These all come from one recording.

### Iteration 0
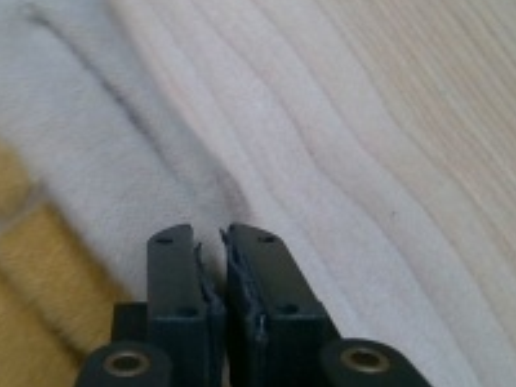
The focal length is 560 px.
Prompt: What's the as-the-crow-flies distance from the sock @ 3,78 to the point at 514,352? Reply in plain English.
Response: In the real scene, the sock @ 3,78 and the point at 514,352 are separated by 139 mm, point to point.

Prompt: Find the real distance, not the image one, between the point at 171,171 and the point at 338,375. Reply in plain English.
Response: The segment joining the point at 171,171 and the point at 338,375 has a length of 49 mm.

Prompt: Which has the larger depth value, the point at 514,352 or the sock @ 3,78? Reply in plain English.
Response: Of the point at 514,352 and the sock @ 3,78, the more remote from the camera is the point at 514,352.


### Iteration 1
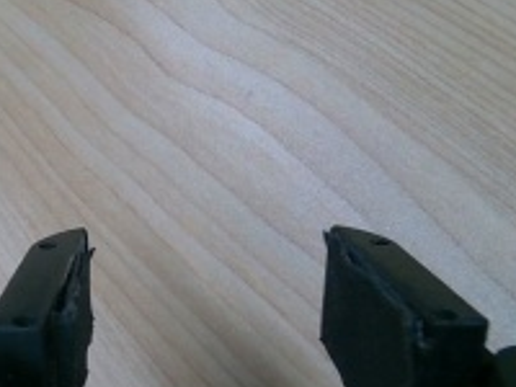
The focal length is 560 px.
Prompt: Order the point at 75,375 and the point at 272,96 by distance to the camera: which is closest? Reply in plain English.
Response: Looking at the point at 75,375 and the point at 272,96, the camera sits closer to the point at 75,375.

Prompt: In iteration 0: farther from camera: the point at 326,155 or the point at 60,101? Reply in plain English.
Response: Of the point at 326,155 and the point at 60,101, the camera is farther from the point at 326,155.

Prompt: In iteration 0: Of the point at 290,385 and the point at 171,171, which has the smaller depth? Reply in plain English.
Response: In the depth comparison of the point at 290,385 and the point at 171,171, the closer one is the point at 290,385.

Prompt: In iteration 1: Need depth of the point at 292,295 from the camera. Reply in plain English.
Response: The picture puts the point at 292,295 at a depth of 135 mm.

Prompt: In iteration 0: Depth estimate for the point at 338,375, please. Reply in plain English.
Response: The z-distance from the camera to the point at 338,375 is 67 mm.

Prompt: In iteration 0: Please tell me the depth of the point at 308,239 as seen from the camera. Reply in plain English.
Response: Looking through the camera, the point at 308,239 is about 152 mm away.

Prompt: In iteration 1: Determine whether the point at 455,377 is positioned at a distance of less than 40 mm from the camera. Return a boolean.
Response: False

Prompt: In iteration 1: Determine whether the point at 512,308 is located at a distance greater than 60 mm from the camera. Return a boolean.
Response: True

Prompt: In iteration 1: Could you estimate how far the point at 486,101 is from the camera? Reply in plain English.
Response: The point at 486,101 is at a depth of 158 mm.

